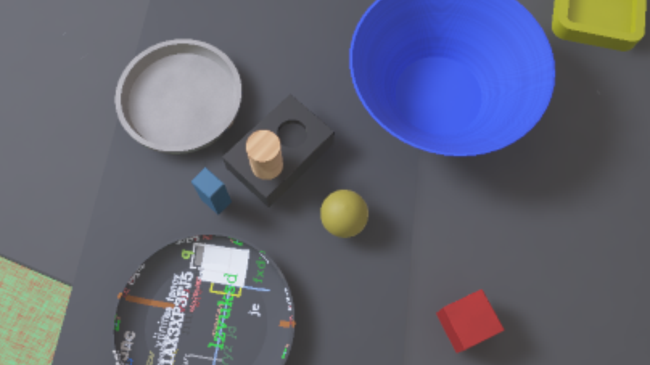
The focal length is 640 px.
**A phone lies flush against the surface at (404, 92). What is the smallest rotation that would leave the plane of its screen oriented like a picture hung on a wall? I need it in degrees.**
88°

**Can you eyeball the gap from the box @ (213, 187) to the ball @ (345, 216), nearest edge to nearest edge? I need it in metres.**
0.08 meters

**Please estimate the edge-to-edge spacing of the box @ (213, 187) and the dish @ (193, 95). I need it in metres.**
0.03 meters

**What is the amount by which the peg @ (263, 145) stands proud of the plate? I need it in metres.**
0.04 meters

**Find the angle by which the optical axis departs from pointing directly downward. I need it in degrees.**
19°

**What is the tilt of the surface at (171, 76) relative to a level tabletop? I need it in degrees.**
0°

